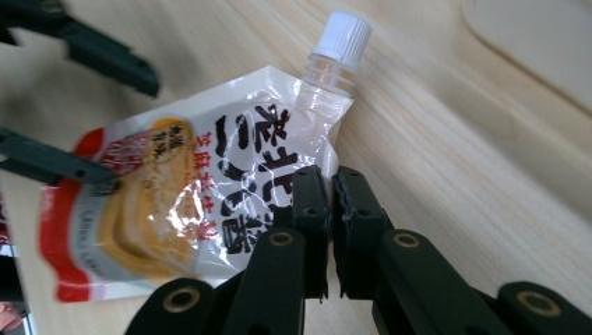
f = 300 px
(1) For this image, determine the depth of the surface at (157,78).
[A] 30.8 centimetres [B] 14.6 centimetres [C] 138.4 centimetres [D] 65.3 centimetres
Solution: B
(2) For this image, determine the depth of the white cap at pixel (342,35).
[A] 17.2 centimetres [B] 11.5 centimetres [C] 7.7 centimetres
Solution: B
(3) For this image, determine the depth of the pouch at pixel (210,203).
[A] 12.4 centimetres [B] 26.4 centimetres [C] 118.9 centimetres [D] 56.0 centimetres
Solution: A
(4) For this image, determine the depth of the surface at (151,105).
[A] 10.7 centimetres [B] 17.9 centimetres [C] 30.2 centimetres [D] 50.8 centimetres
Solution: B
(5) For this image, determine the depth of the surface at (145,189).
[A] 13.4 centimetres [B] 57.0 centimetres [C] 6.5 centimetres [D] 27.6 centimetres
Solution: A
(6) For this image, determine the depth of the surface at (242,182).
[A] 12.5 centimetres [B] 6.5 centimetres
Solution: A
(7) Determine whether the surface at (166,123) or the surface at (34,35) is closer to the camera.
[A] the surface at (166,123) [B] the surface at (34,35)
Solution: A
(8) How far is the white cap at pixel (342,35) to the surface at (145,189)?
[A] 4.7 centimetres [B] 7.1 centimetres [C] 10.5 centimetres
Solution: C
